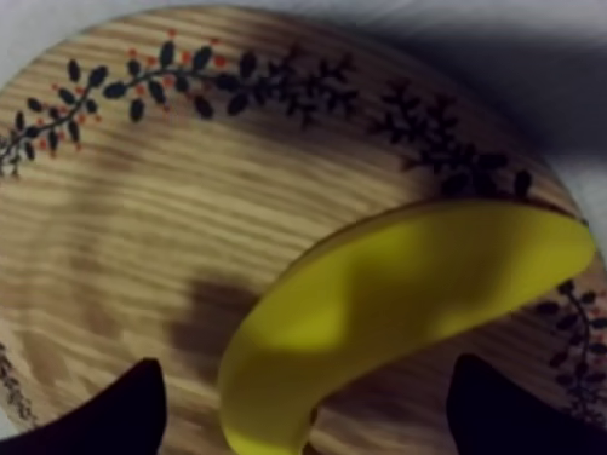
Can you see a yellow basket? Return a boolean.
false
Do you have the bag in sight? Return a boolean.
false
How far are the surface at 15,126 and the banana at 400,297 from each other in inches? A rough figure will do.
about 6 in
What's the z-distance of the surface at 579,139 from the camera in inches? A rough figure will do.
about 5 in
